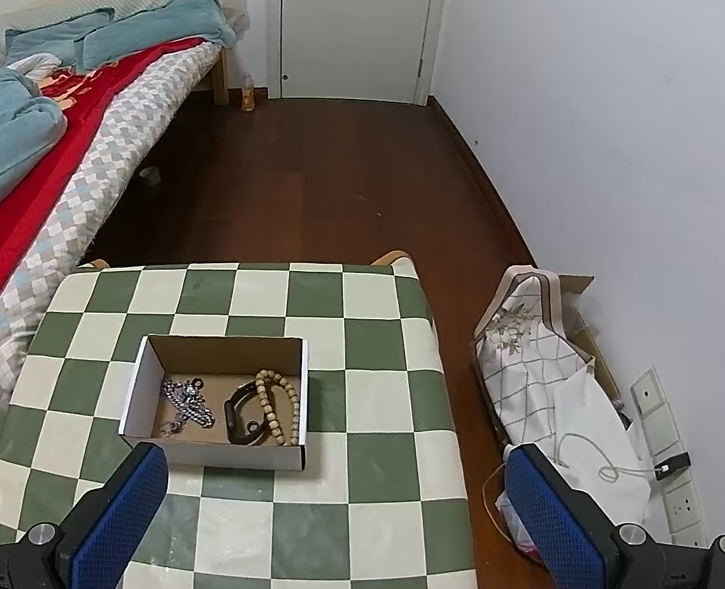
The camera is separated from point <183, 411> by 409 mm.
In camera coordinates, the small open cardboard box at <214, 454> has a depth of 347 mm.
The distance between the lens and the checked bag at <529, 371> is 795 mm.
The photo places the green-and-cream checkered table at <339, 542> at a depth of 340 mm.
